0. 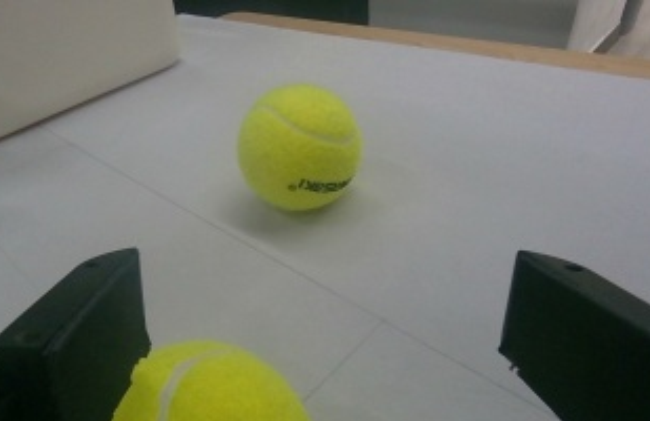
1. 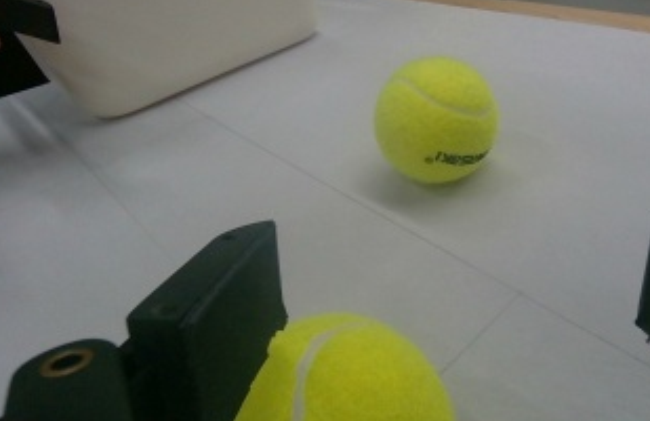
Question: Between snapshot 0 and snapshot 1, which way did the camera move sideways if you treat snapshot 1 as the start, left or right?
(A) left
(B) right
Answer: (B) right

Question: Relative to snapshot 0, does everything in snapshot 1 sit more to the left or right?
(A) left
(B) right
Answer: (B) right

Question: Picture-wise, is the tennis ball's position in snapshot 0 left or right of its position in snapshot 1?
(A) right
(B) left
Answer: (B) left

